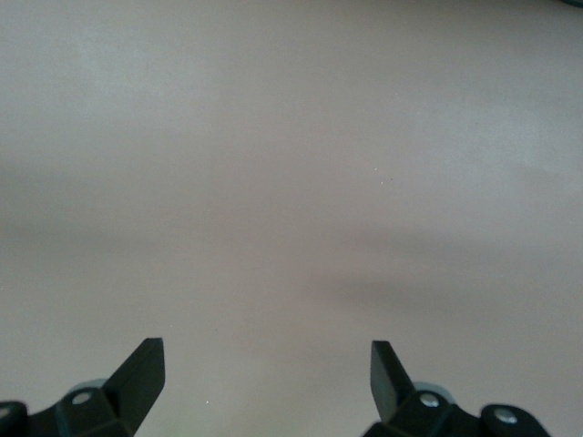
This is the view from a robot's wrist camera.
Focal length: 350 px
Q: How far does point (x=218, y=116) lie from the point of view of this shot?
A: 51.1 centimeters
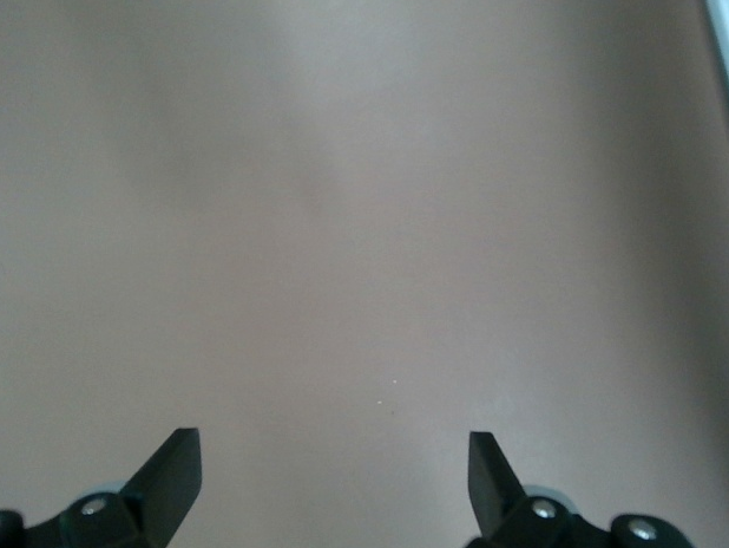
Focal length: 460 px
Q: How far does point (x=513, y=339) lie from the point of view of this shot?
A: 40.3 centimeters
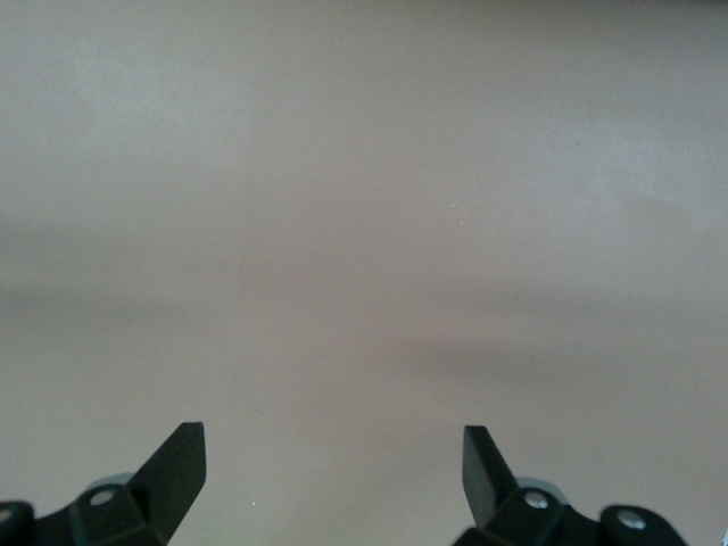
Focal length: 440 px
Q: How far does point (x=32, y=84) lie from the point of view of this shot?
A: 49.0 centimeters
